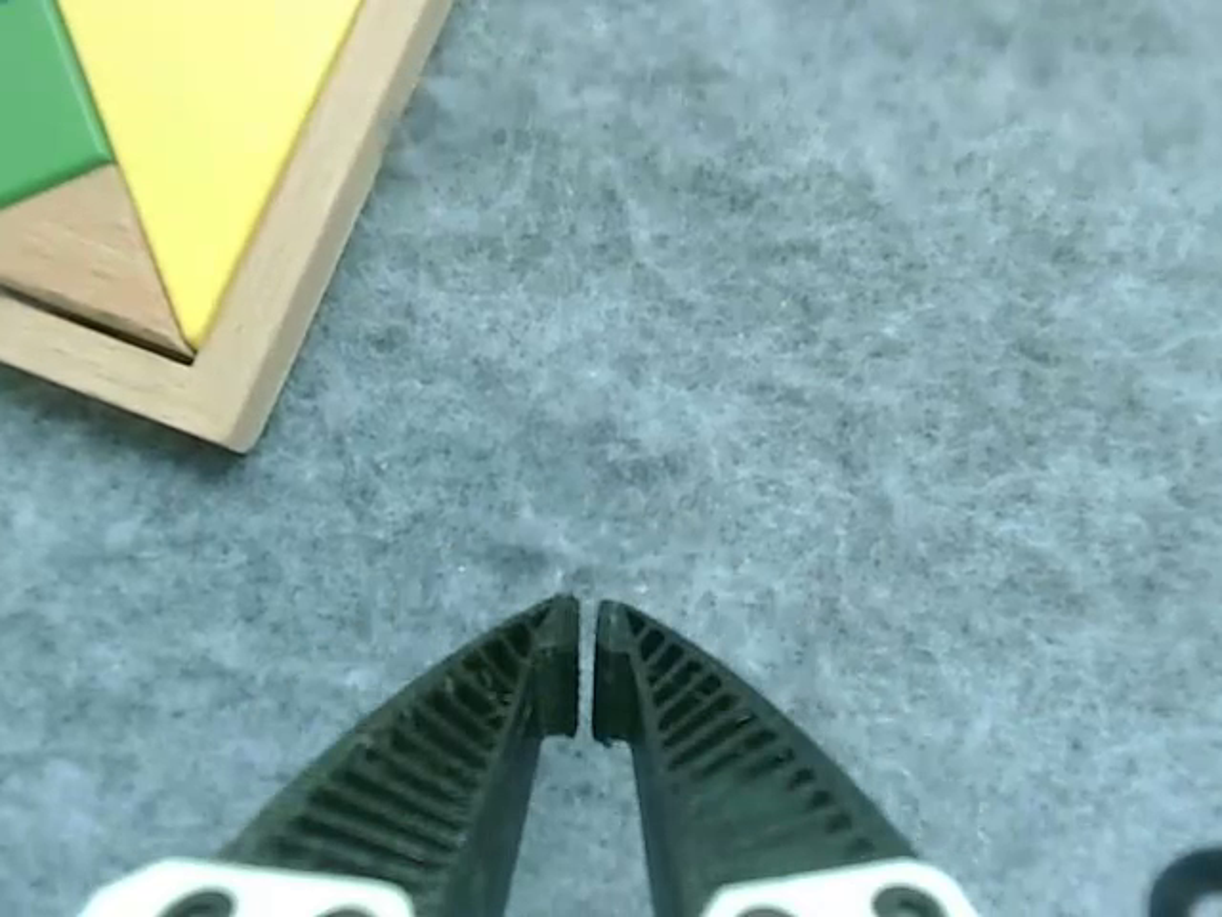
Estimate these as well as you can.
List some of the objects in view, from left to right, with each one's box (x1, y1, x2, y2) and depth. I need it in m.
green block: [0, 0, 113, 208]; 0.136 m
wooden puzzle tray: [0, 0, 451, 451]; 0.135 m
natural wood block: [0, 0, 451, 451]; 0.133 m
natural wood block: [0, 166, 193, 357]; 0.133 m
yellow triangle block: [59, 0, 361, 348]; 0.138 m

